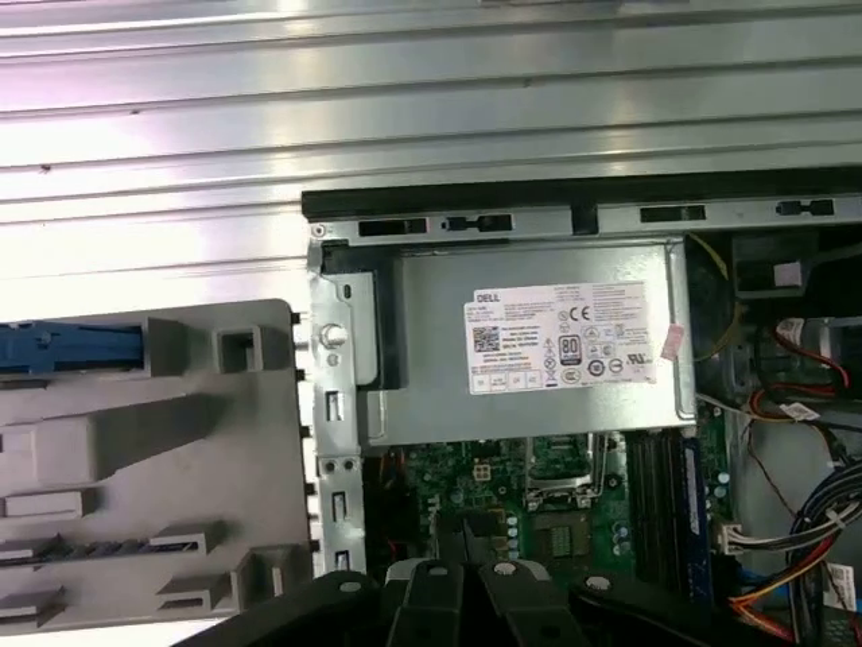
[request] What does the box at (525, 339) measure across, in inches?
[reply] 3.1 inches
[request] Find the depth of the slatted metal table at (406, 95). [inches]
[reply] 15.2 inches
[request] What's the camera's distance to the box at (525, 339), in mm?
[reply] 219 millimetres
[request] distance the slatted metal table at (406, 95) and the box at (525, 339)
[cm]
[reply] 24.7 centimetres
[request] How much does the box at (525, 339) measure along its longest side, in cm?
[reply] 11.0 centimetres
